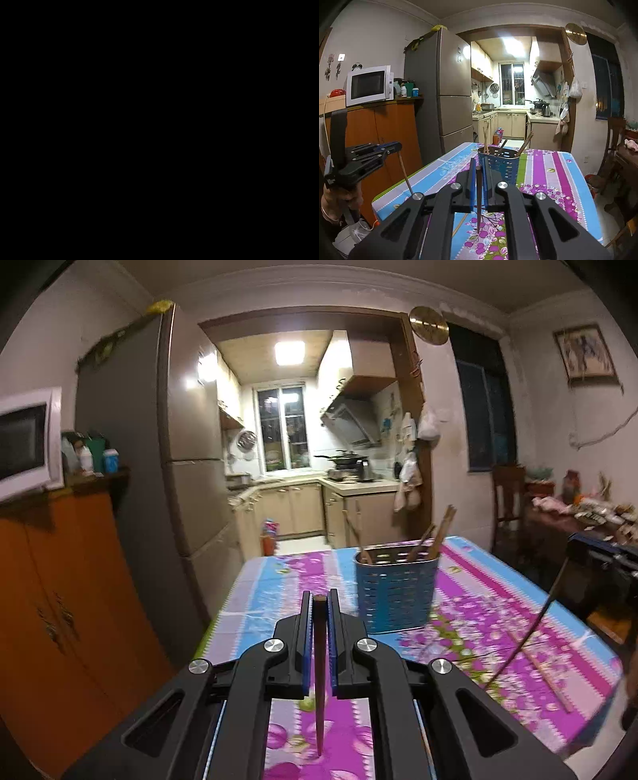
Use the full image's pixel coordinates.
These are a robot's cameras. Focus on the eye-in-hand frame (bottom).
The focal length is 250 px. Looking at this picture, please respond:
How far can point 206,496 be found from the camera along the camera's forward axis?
1.00m

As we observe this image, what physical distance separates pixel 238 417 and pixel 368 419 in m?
1.69

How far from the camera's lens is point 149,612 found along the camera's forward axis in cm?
86.1

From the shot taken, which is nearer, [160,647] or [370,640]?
[370,640]

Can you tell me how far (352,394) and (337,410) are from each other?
1.230 feet

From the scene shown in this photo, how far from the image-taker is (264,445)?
3.47 metres

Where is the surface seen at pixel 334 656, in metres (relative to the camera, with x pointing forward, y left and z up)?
(0.079, -0.006, -0.044)

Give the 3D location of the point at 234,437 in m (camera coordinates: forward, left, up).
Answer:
(3.238, 1.224, 1.378)

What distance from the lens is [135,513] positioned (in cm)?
75.5

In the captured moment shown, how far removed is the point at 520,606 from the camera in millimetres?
381

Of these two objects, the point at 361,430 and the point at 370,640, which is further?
the point at 361,430

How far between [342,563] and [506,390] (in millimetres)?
2386

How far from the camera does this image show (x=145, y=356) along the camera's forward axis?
0.58 metres

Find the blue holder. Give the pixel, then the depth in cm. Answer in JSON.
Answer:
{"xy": [394, 592], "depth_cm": 38.7}

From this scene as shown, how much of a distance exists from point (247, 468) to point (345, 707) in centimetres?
350.2

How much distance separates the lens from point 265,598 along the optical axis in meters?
0.57

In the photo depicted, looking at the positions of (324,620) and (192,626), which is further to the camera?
(192,626)

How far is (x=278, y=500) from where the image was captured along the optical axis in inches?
124.87
